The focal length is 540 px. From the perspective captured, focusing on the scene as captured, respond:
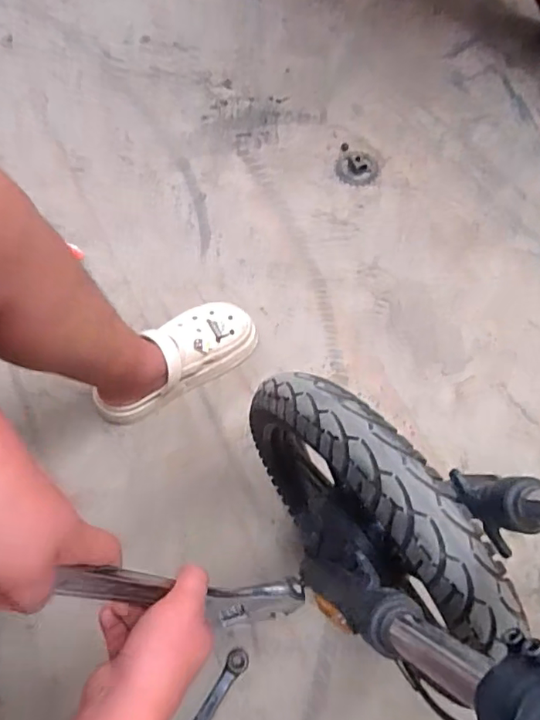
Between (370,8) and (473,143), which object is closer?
(473,143)

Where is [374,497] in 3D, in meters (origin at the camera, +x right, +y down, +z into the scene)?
(0.081, 0.110, 0.421)

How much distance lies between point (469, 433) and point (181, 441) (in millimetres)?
451

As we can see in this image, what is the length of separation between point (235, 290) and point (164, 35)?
2.100 ft

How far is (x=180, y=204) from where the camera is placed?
1.017m

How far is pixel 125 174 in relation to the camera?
1032 mm

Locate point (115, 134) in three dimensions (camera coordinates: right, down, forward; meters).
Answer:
(-0.299, -0.430, 1.060)

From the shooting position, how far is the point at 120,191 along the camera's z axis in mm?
1013

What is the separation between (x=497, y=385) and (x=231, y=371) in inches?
17.01

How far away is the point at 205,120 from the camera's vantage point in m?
1.102

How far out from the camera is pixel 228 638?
0.723m

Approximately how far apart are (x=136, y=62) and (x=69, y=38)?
15.9 centimetres

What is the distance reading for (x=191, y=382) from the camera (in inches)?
33.25

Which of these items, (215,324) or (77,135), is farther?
(77,135)

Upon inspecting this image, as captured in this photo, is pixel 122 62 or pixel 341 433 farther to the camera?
pixel 122 62

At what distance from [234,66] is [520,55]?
62.0 cm

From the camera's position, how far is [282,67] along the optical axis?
118.0 cm

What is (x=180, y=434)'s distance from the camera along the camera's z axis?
0.842 meters

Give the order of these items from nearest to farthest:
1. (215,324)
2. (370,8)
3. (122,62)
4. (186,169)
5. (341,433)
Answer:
(341,433) → (215,324) → (186,169) → (122,62) → (370,8)

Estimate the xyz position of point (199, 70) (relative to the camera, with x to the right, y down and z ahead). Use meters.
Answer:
(-0.150, -0.602, 1.167)

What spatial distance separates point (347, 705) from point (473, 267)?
726 millimetres

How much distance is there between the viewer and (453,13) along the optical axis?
1279mm

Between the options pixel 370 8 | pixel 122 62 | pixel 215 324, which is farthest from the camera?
pixel 370 8
